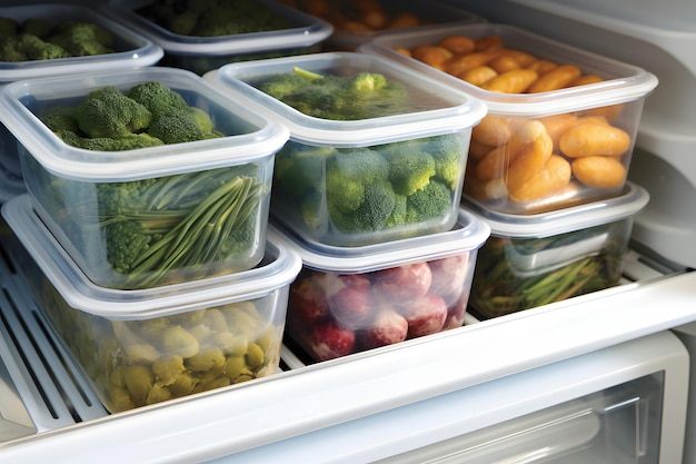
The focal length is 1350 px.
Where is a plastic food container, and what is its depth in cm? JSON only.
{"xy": [536, 117], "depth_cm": 88.2}
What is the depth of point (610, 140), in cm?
91.0
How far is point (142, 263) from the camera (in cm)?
77.1
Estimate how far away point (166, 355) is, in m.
0.79
